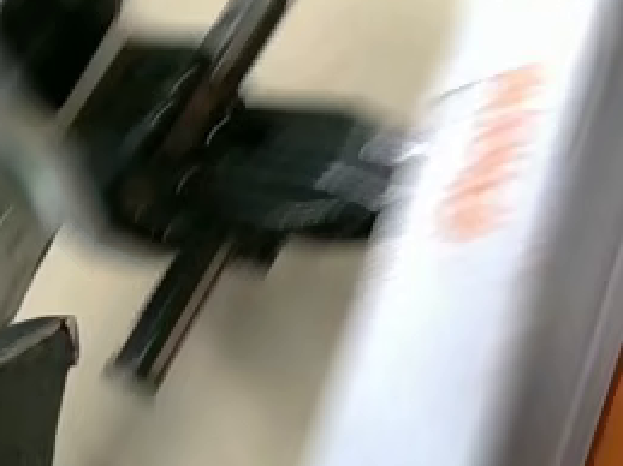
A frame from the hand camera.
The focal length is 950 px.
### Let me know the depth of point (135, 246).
0.269 m

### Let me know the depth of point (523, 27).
0.179 m

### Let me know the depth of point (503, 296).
0.160 m

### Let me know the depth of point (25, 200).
0.310 m

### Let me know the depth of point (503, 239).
0.164 m

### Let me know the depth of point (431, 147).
0.182 m

